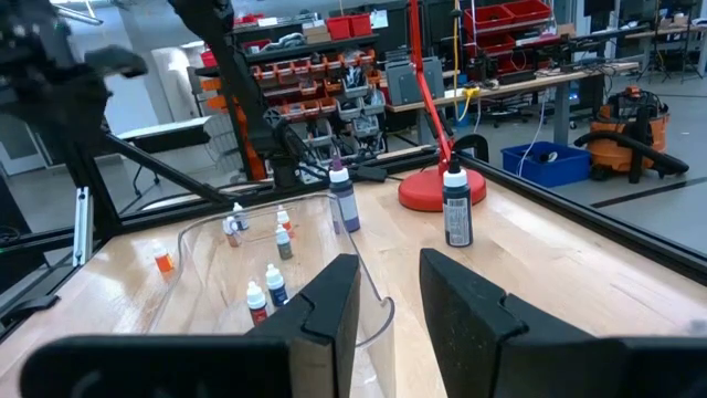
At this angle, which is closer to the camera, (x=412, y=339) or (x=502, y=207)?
(x=412, y=339)

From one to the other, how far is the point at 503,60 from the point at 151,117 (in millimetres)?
3514

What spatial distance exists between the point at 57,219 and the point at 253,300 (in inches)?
130.48

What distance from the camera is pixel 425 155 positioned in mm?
816

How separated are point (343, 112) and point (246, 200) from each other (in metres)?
1.41

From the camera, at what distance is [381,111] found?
2.16 metres

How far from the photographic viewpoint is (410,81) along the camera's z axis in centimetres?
222.2

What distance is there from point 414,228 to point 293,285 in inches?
7.71

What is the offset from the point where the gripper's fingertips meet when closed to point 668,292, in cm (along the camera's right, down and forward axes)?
(27.5, 6.6, 21.3)

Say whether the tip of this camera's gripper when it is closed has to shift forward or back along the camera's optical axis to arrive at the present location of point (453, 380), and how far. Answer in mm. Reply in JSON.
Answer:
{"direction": "back", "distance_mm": 30}

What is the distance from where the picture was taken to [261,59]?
2.12 metres

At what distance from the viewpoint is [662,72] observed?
3.78 meters

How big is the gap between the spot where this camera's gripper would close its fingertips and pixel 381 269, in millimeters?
340

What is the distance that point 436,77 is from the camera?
7.385 ft

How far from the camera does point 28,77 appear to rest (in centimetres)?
33.6

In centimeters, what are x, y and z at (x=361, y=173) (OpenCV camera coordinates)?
(1.3, -5.8, 77.1)

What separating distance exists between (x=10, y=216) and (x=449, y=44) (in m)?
3.49

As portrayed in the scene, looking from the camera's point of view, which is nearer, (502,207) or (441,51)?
(502,207)

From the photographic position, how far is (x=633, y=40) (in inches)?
146.46

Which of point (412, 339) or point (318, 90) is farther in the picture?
point (318, 90)

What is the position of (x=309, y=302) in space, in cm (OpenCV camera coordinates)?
(-0.9, 2.0, 7.0)

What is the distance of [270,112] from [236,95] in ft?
0.23

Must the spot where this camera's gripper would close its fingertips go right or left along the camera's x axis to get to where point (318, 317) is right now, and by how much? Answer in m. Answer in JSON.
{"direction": "left", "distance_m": 0.017}

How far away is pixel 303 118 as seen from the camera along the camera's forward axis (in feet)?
7.03

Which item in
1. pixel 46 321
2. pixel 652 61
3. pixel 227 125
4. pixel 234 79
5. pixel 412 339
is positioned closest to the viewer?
pixel 412 339

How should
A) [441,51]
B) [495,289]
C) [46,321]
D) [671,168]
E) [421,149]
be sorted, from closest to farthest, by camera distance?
[495,289]
[46,321]
[421,149]
[671,168]
[441,51]

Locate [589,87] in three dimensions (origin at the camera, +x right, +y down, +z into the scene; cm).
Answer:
(171.6, -82.4, 260.1)
